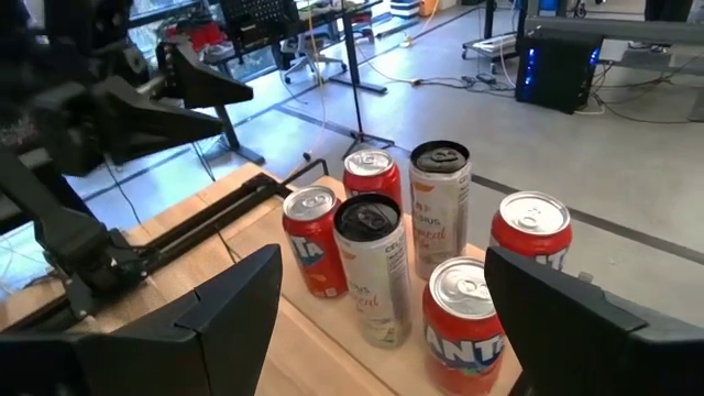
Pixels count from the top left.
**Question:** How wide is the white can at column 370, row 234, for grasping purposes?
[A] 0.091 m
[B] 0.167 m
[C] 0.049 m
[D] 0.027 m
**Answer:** [C] 0.049 m

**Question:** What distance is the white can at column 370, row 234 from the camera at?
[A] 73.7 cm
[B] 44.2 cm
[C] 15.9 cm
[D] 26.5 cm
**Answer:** [D] 26.5 cm

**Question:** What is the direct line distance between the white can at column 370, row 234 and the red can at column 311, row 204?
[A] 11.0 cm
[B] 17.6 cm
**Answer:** [A] 11.0 cm

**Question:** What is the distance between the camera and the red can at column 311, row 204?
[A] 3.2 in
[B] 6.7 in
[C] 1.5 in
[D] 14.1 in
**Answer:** [D] 14.1 in

